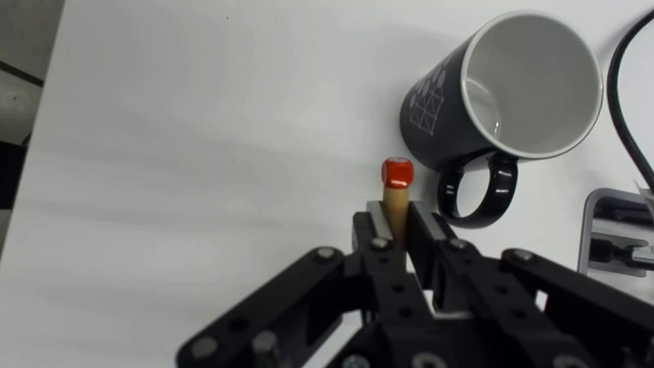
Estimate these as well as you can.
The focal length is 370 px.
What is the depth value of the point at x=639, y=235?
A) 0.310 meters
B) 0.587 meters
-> A
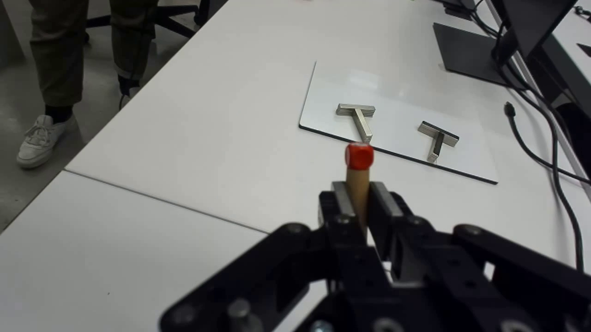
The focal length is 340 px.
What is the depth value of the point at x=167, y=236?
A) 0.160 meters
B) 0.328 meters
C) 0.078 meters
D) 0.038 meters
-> B
